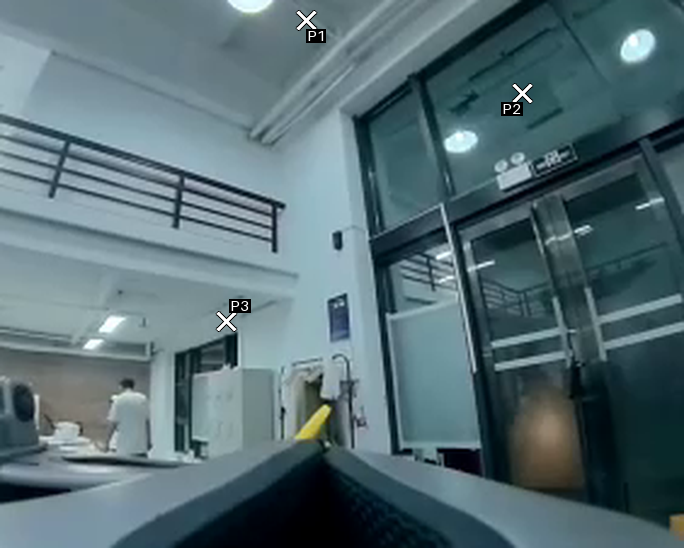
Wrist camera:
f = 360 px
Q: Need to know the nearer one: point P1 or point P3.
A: The closer one is point P1.
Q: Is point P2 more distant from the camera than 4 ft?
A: yes
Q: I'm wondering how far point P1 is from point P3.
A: Estimated: 13.8 ft.
